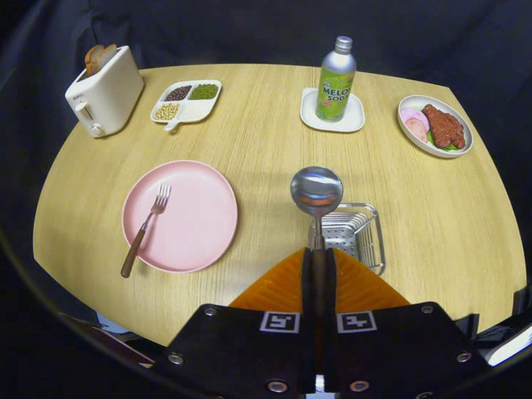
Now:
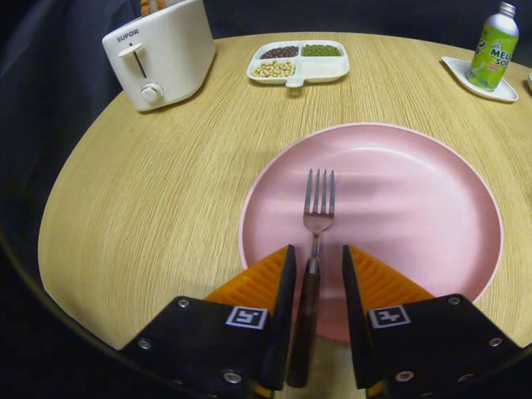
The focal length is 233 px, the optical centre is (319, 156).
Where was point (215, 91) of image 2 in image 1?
[135, 124]
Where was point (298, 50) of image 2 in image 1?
[189, 91]
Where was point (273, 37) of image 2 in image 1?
[186, 71]
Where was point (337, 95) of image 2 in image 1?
[197, 133]
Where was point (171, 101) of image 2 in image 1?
[109, 132]
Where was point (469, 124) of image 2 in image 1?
[280, 156]
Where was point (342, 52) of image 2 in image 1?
[216, 94]
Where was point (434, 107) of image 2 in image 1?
[258, 142]
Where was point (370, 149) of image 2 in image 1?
[190, 174]
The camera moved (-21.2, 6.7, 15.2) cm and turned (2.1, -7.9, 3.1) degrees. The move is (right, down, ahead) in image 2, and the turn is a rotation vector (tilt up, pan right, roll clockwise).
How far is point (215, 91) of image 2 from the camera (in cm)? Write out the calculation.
In image 1: (135, 124)
Lens distortion: too large to triangulate
Estimated depth ≈ 31.7 cm
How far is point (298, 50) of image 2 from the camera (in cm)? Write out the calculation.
In image 1: (189, 91)
Lens distortion: too large to triangulate
Estimated depth ≈ 37.0 cm
